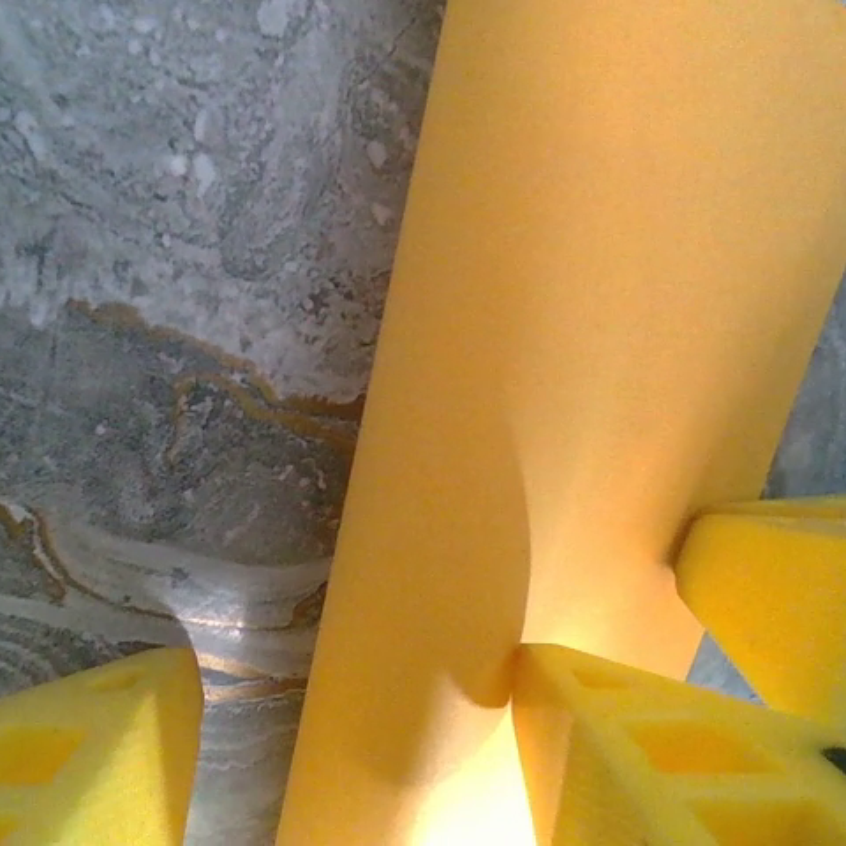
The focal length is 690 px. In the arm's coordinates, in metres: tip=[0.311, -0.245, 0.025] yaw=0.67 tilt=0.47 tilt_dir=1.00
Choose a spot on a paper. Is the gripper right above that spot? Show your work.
Paper: at (600, 318)
Spot straight below the gripper: (346, 675)
Error right in the image ≈ 0.037 m
Error up in the image ≈ 0.046 m
Image right, in the arm's axes = (cos(yaw), sin(yaw)) = (cos(0.67), sin(0.67)) = (0.784, 0.621)
Image up, in the arm's axes = (-sin(yaw), cos(yaw)) = (-0.621, 0.784)
Move = error right × image right + error up × image up = 0.037 × (0.784, 0.621) + 0.046 × (-0.621, 0.784) = (0.000, 0.059) m
Goal = tip + move = (0.311, -0.245) + (0.000, 0.059) = (0.311, -0.186) m
Length of the move = √(0.000² + 0.059²) = 0.059 m
Lined up (within 0.02 m)? 0.059 ≥ 0.02, so no
